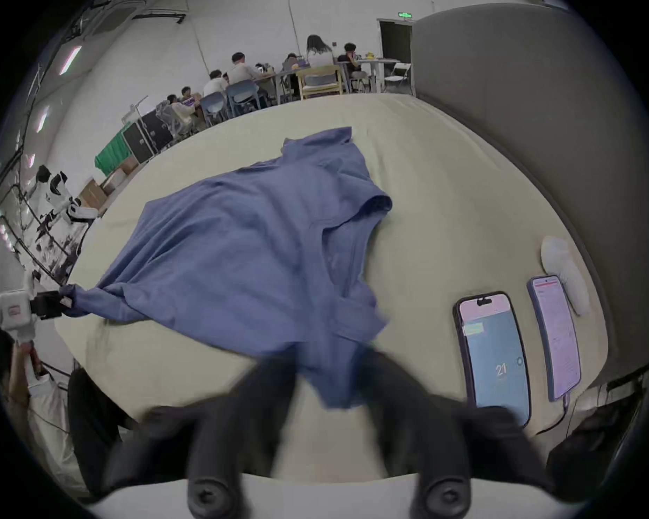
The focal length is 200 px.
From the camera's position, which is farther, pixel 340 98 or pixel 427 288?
pixel 340 98

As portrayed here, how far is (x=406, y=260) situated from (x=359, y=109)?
0.72 metres

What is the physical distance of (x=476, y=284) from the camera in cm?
19.0

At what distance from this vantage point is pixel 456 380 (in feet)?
0.46

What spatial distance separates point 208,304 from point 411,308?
9.62 inches

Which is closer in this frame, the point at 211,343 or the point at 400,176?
the point at 211,343

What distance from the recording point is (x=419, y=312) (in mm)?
188

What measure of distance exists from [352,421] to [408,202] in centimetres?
29.2

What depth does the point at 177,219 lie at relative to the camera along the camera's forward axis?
33.2cm

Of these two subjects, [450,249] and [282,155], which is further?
[282,155]

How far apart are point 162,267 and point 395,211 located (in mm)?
405

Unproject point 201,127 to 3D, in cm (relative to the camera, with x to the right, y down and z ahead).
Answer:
(-242.7, -262.0, 287.7)

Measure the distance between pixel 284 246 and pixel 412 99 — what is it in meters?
1.09

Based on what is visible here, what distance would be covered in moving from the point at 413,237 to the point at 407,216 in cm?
3.9

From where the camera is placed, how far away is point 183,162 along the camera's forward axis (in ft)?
2.13

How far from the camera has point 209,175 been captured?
0.47m

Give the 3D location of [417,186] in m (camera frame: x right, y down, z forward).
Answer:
(0.157, -0.126, 0.302)

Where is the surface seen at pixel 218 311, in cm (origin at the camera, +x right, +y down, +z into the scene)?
(-13.1, 6.4, 21.9)

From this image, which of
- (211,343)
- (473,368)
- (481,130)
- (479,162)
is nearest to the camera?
(473,368)

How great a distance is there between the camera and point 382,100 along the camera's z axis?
2.406 ft

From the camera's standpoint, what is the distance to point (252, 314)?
0.21 m

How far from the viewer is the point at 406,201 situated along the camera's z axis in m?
0.28

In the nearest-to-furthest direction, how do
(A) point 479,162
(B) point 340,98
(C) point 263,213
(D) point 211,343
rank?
(D) point 211,343 → (C) point 263,213 → (A) point 479,162 → (B) point 340,98
